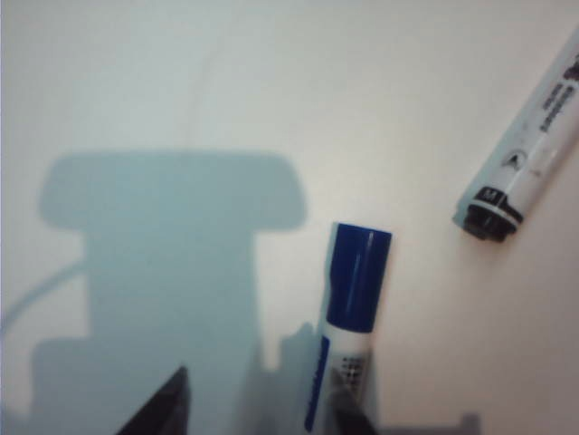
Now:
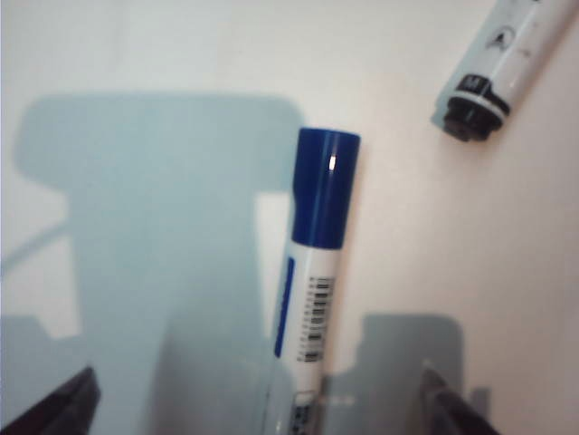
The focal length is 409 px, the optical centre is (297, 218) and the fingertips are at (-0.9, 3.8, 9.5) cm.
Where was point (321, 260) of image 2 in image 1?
[353, 342]
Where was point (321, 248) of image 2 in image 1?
[354, 331]
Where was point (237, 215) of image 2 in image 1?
[276, 293]
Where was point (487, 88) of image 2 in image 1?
[502, 200]
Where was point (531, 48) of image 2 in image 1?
[541, 170]
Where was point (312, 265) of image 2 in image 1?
[345, 347]
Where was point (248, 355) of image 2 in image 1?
[279, 428]
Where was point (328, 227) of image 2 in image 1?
[361, 312]
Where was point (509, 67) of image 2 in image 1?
[522, 184]
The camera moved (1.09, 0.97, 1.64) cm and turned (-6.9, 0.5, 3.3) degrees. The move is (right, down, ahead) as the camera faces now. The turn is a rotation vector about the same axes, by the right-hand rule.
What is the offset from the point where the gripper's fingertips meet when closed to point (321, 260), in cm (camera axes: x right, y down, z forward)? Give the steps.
Same point in image 1: (353, 342)
Lens distortion: small
Without the rotation = (353, 342) rotated by (6.9, -0.5, -3.3) degrees = (353, 287)
Shift in x = 353 - 321 = 32 px
Pixels from centre = 353 - 297 = 56 px
Depth = (focal length * move right - pixels from centre * move ahead) / shift = (409 * 1.09 - 56 * 1.64) / 32 = (445.81 - 91.84) / 32 = 353.97 / 32 = 11.1 cm
Right of the camera = (x - centre x) * depth / focal length = (321 - 297) * 11.1 / 409 = 0.7 cm
Down from the camera = (y - centre y) * depth / focal length = (260 - 218) * 11.1 / 409 = 1.1 cm
Offset = (right, down, depth) - fingertips = (0.7, 1.1, 11.1) - (-0.9, 3.8, 9.5) = (1.6, -2.7, 1.6) cm
Is that point where the fingertips would close? no
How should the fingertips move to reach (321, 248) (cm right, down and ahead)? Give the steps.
Same point in image 1: (354, 331)
Lens distortion: small
Without the rotation = (354, 331) rotated by (6.9, -0.5, -3.3) degrees = (354, 276)
Shift in x = 354 - 321 = 33 px
Pixels from centre = 354 - 297 = 57 px
Depth = (focal length * move right - pixels from centre * move ahead) / shift = (409 * 1.09 - 57 * 1.64) / 33 = (445.81 - 93.48) / 33 = 352.33 / 33 = 10.7 cm
Right of the camera = (x - centre x) * depth / focal length = (321 - 297) * 10.7 / 409 = 0.6 cm
Down from the camera = (y - centre y) * depth / focal length = (248 - 218) * 10.7 / 409 = 0.8 cm
Offset = (right, down, depth) - fingertips = (0.6, 0.8, 10.7) - (-0.9, 3.8, 9.5) = (1.5, -3.0, 1.2) cm
Is that point where the fingertips would close? no
